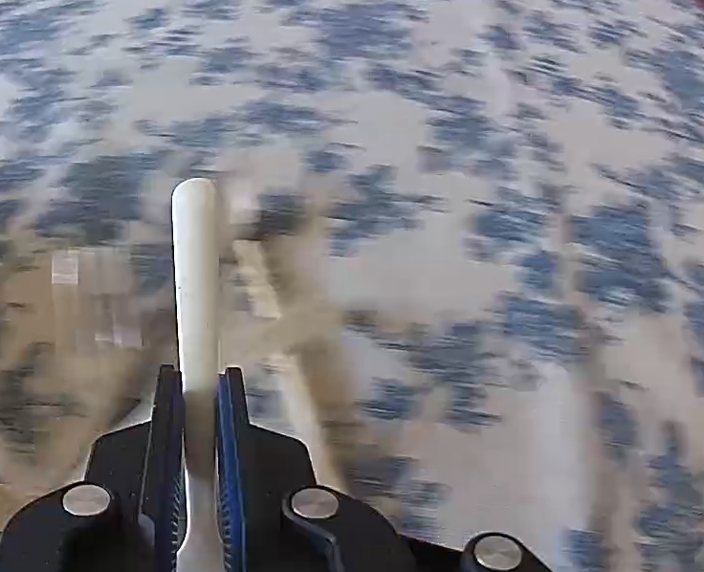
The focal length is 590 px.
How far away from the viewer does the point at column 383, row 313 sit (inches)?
Approximately 8.3 in

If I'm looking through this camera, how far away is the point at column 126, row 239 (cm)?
Approximately 22.5 cm

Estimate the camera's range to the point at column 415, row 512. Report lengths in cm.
Approximately 16.8 cm

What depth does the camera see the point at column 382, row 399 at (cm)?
Approximately 19.0 cm

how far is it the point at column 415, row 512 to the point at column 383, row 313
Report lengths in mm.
Approximately 73 mm

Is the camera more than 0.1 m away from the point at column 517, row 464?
Yes

